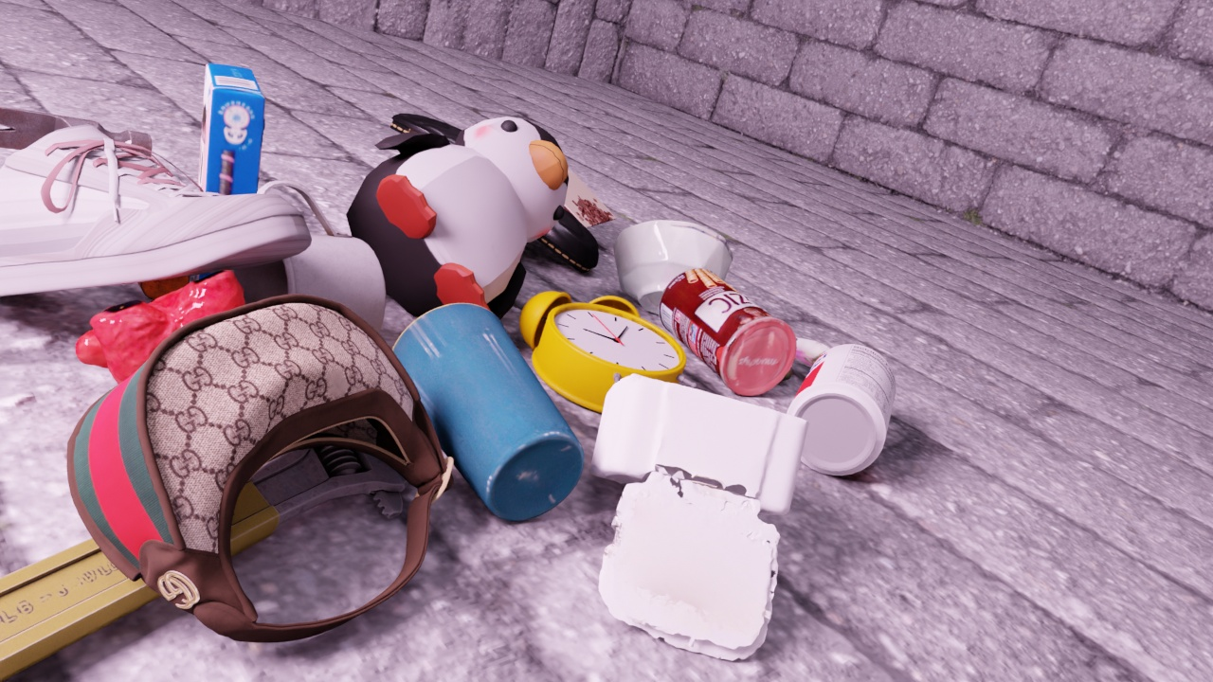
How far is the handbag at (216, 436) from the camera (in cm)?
38.0
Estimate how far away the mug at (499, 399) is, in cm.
49.4
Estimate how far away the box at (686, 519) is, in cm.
46.4
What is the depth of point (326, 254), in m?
0.52
